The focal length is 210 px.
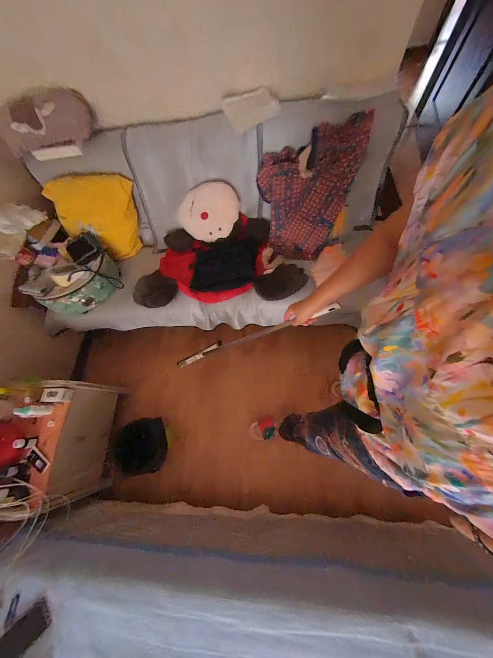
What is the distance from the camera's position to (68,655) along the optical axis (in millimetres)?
608

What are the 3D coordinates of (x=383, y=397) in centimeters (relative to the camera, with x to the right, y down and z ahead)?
(20.8, 10.2, 32.4)

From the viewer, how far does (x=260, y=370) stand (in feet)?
4.76

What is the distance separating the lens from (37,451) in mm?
904

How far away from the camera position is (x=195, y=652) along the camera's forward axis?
0.61 metres

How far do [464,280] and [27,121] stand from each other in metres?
1.70

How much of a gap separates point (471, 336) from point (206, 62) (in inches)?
55.82

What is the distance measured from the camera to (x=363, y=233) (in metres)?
1.10

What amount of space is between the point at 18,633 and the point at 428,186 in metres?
1.38

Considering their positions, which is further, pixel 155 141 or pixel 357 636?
pixel 155 141

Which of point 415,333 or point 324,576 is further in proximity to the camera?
point 324,576

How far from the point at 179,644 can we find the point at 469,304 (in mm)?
1072

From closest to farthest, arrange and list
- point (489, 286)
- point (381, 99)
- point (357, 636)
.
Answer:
point (489, 286), point (357, 636), point (381, 99)

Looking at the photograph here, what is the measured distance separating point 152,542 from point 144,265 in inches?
52.10

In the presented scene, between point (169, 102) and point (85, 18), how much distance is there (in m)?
0.42

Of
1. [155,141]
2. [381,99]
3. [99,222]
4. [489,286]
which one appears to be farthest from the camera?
[99,222]

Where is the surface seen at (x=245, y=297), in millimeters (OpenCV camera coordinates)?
(-4, -158, 1020)

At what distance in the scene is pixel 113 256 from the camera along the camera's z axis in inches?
50.24

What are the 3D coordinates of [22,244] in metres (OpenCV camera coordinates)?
(-1.168, -0.447, 1.087)

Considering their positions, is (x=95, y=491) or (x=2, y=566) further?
(x=95, y=491)

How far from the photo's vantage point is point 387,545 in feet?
2.77

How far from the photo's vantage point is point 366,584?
0.70 metres

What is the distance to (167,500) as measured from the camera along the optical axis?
1124 mm
